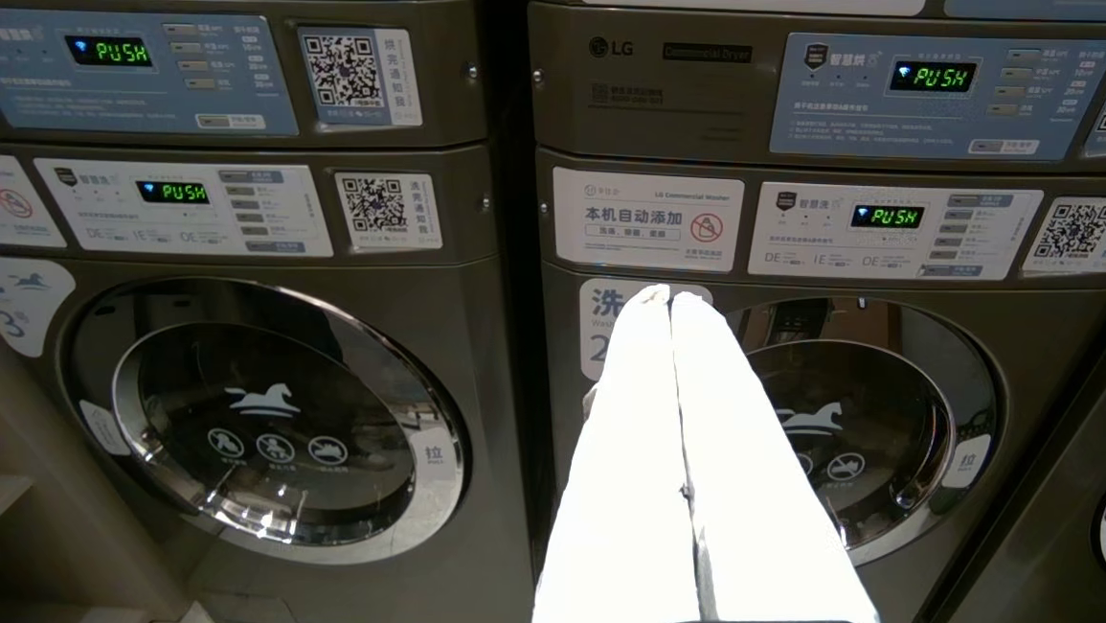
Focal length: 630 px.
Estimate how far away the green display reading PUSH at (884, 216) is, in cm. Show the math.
Actual span ≈ 7.2 cm
Opposite edges: (852, 215), (921, 218)
Apparent span = √((921 − 852)² + (218 − 215)²) = 69 px
Depth = focal length × actual span / apparent span = 630 × 7.2 / 69 = 65.7 cm
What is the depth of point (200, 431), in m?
0.934
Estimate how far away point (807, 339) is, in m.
0.767
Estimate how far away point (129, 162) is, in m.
0.653
